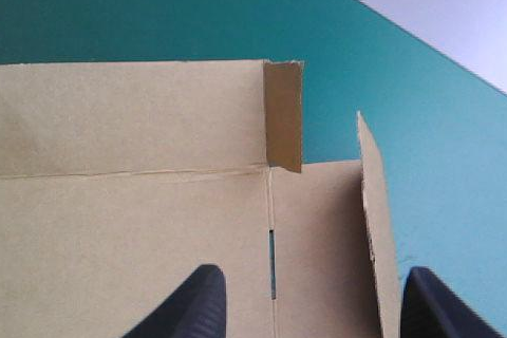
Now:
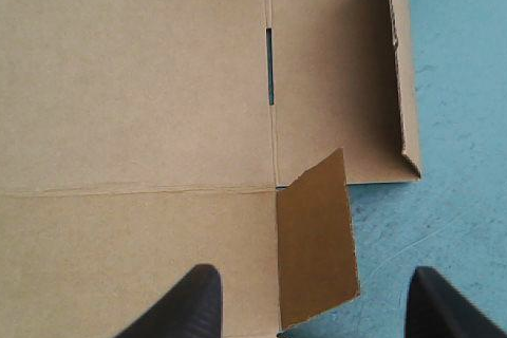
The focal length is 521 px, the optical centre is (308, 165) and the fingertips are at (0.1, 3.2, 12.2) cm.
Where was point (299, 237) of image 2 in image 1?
out of view
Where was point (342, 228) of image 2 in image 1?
out of view
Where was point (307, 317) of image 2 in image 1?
out of view
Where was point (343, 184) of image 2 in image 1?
out of view
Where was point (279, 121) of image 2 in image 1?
[280, 315]
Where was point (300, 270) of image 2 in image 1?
out of view
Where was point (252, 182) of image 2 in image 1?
out of view
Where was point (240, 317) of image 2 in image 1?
out of view
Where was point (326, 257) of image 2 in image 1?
out of view
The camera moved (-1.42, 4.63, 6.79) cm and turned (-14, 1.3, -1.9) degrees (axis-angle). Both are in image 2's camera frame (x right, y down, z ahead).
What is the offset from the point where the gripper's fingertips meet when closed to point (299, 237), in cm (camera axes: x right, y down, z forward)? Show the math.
Match in image 1: out of view, so can't triangulate
Estimated depth ≈ 32.8 cm
Right of the camera = (x - centre x) × depth / focal length = (299 - 308) × 32.8 / 521 = -0.6 cm
Down from the camera = (y - centre y) × depth / focal length = (237 - 165) × 32.8 / 521 = 4.5 cm
Offset = (right, down, depth) - fingertips = (-0.6, 4.5, 32.8) - (0.1, 3.2, 12.2) = (-0.7, 1.3, 20.6) cm
Would closing now pinch that exact spot? no
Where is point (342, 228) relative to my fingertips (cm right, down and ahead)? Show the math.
Match in image 1: out of view, so can't triangulate
Estimated depth ≈ 28.4 cm
Right of the camera = (x - centre x) × depth / focal length = (342 - 308) × 28.4 / 521 = 1.9 cm
Down from the camera = (y - centre y) × depth / focal length = (228 - 165) × 28.4 / 521 = 3.4 cm
Offset = (right, down, depth) - fingertips = (1.9, 3.4, 28.4) - (0.1, 3.2, 12.2) = (1.8, 0.2, 16.2) cm
Would closing now pinch that exact spot? no
